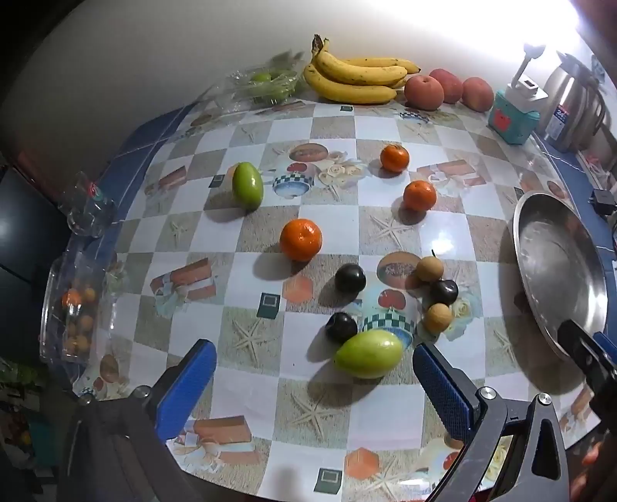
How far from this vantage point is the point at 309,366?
199 mm

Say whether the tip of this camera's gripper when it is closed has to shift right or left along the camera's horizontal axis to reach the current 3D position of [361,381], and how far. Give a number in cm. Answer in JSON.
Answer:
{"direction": "right", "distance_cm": 4.3}

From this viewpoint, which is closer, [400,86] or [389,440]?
[389,440]

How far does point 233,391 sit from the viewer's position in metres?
0.197

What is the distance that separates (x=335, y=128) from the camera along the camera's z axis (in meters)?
0.310

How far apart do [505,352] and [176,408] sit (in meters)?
0.272

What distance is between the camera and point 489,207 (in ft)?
0.767

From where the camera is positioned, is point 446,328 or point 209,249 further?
point 209,249

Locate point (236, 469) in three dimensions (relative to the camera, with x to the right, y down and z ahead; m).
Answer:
(-0.073, 0.191, 0.161)

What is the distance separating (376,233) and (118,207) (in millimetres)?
458

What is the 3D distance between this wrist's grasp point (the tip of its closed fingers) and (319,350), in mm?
81

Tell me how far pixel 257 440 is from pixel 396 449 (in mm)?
126

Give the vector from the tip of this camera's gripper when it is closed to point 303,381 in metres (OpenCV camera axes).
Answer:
(-0.008, 0.062, 0.064)

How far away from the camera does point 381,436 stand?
16.4 centimetres

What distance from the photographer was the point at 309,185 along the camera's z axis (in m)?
0.275

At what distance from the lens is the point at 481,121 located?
30.1 cm

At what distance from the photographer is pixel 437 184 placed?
25.4 cm

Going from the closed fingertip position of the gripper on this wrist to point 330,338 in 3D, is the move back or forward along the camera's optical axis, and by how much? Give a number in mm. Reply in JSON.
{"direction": "forward", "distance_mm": 62}

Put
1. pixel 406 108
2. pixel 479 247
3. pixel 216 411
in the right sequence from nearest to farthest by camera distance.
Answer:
pixel 216 411, pixel 479 247, pixel 406 108

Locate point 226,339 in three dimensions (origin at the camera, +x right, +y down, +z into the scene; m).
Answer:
(-0.085, 0.067, 0.217)

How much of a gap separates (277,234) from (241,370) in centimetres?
14.5

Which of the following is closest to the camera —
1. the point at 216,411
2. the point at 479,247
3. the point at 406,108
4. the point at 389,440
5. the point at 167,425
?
the point at 167,425

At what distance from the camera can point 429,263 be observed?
199 millimetres

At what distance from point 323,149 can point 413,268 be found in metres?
0.201

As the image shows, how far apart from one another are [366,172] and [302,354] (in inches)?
8.82

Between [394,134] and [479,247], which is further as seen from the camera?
[394,134]

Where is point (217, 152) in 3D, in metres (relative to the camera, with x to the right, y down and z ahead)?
(-0.154, -0.193, 0.327)
